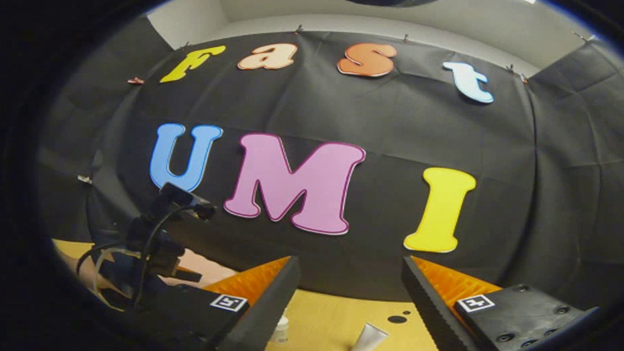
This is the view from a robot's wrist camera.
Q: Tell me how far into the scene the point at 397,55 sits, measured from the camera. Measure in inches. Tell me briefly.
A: The depth of the point at 397,55 is 22.6 in.
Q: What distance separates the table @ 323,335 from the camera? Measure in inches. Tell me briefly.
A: Measured from the camera, the table @ 323,335 is 13.8 in away.
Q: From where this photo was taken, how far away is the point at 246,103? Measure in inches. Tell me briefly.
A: Relative to the camera, the point at 246,103 sits at a depth of 24.9 in.
